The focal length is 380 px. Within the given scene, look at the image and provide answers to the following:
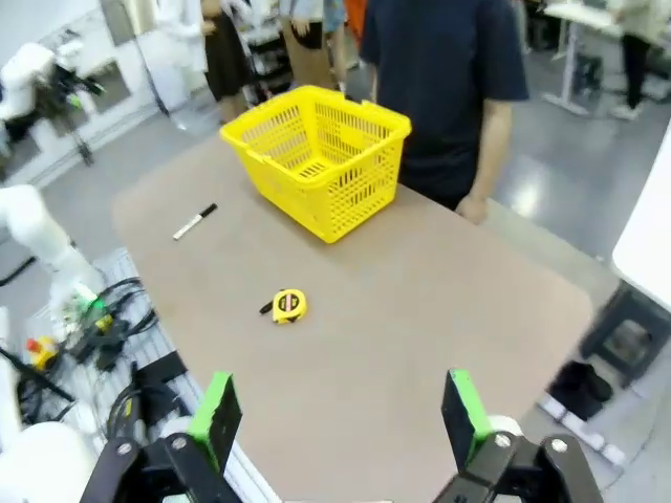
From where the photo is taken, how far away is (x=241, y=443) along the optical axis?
1.686 ft

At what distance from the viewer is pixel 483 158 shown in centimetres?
84.4

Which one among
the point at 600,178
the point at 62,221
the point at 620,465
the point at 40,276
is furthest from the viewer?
the point at 62,221

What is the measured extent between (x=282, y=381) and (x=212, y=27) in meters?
2.20

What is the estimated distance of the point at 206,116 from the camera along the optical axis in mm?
3216

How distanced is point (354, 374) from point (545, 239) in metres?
1.74

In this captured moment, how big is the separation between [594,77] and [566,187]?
5.796 feet

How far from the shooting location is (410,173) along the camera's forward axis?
95.1 centimetres

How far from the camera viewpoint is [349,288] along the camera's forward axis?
0.68 m

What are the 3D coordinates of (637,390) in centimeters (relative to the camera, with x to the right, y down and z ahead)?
(87.6, 37.7, 80.4)

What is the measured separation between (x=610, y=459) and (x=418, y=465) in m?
1.21

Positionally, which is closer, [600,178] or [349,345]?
[349,345]

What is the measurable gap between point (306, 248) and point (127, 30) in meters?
3.92

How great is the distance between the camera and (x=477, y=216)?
36.69 inches

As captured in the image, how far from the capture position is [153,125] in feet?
11.89

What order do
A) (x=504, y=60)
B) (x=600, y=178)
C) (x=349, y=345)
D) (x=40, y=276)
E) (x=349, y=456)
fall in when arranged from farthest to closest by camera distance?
(x=40, y=276), (x=600, y=178), (x=504, y=60), (x=349, y=345), (x=349, y=456)

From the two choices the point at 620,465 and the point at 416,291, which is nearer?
the point at 416,291

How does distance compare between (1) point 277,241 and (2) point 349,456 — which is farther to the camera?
(1) point 277,241

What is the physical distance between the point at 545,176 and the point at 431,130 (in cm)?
180.0

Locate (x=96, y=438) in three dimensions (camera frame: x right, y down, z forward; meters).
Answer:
(-0.549, 0.409, 0.681)

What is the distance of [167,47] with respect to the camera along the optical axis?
11.171 feet

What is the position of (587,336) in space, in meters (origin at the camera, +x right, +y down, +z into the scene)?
(1.074, 0.326, 1.352)

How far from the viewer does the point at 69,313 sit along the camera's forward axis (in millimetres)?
882
